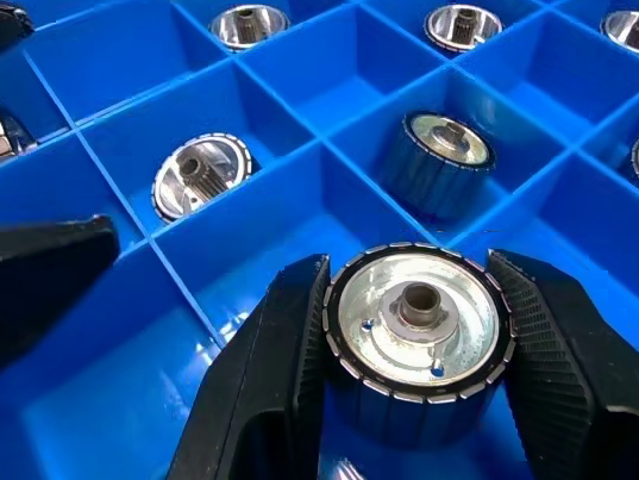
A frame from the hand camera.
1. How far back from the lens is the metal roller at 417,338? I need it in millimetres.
The camera is 80 mm from the metal roller at 417,338.
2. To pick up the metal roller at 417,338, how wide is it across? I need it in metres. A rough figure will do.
It measures about 0.03 m.
